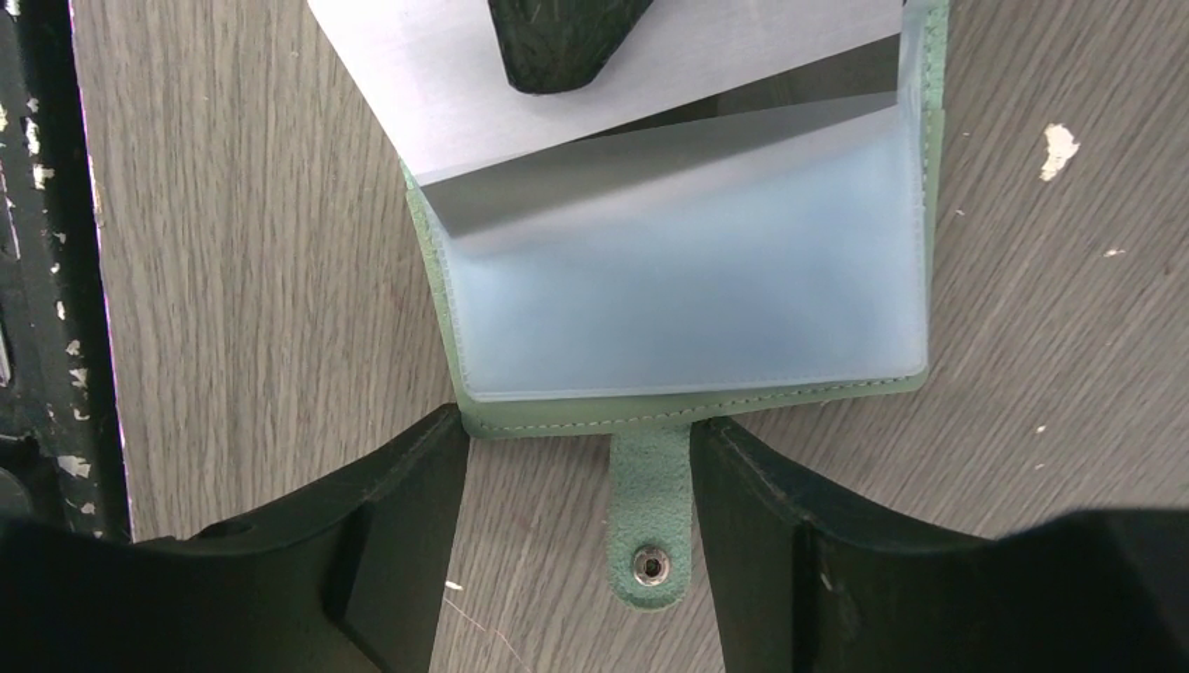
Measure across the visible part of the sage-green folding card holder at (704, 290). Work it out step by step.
True size ≈ 10.0 cm
Opposite edges: (464, 413), (930, 255)
Apparent size = sqrt((930 - 464)^2 + (413 - 255)^2) = 492 px
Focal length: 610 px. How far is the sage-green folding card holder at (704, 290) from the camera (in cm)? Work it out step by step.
Depth = focal length * true size / apparent size = 610 * 10.0 / 492 = 12.4 cm
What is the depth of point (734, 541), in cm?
10.6
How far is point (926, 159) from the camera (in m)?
0.107
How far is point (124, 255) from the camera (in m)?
0.138
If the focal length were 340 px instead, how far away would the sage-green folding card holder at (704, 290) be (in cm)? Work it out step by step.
Depth = focal length * true size / apparent size = 340 * 10.0 / 492 = 6.9 cm
